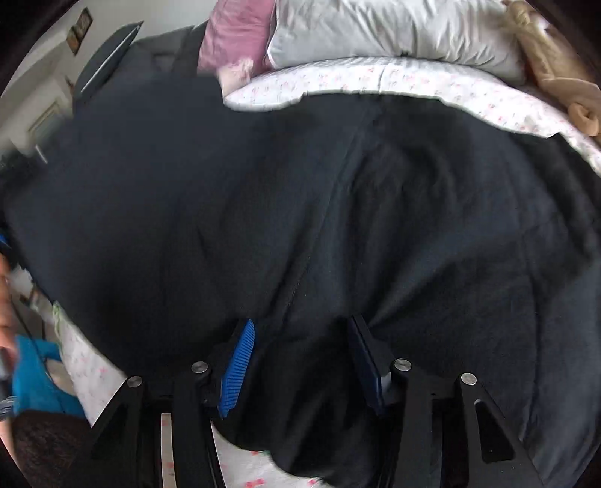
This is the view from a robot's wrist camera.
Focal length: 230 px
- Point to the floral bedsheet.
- (394,85)
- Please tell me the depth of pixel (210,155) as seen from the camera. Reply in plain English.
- The distance from the camera to pixel (210,155) is 15.0 centimeters.
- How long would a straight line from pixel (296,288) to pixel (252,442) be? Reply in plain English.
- distance from pixel (296,288) to pixel (252,442) is roughly 8.0 centimeters
